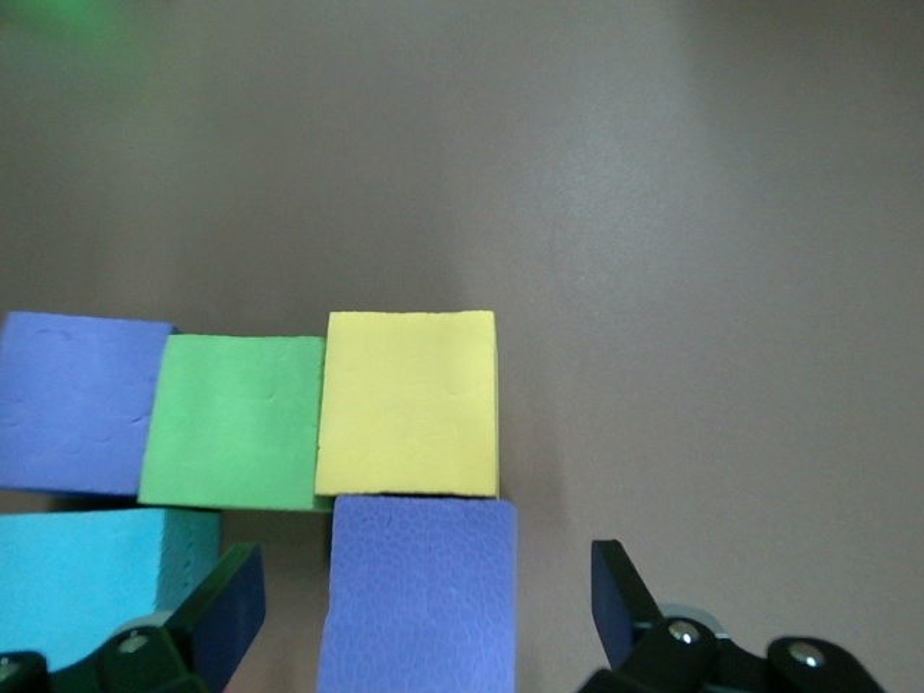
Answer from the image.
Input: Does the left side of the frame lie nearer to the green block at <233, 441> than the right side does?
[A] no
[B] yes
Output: [B] yes
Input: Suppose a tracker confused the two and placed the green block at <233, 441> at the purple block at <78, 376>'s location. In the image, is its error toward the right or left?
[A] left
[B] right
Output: [A] left
